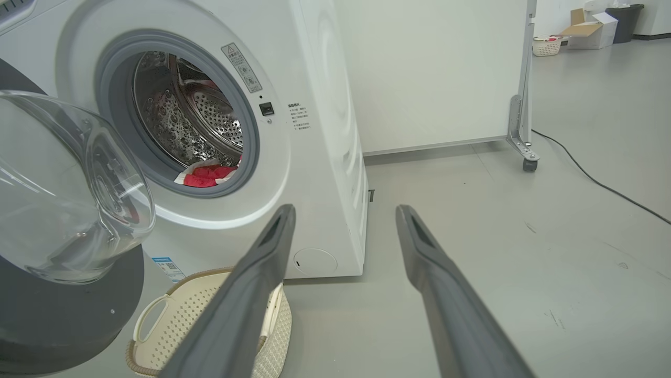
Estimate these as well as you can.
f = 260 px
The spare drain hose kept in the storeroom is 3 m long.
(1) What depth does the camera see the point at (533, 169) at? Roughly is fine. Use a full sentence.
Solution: Relative to the camera, the point at (533, 169) sits at a depth of 81 centimetres.
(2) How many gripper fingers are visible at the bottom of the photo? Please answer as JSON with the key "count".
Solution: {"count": 2}
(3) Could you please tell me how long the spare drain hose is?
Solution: It is 3 m long.
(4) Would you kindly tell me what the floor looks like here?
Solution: The floor is smooth and light grey.
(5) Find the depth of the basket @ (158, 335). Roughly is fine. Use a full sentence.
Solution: The distance from the camera to the basket @ (158, 335) is 49 centimetres.
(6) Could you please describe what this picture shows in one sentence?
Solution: An open white front-loading washing machine with red and white fabric inside stands beside a woven-look laundry basket, with two gripper fingers in the foreground.
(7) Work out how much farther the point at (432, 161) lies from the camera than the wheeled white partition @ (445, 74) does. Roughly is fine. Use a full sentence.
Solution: Along the optical axis, the point at (432, 161) is offset behind the wheeled white partition @ (445, 74) by 15 centimetres.
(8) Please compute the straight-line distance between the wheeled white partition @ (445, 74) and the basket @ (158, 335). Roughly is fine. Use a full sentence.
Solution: The distance of the wheeled white partition @ (445, 74) from the basket @ (158, 335) is about 107 centimetres.
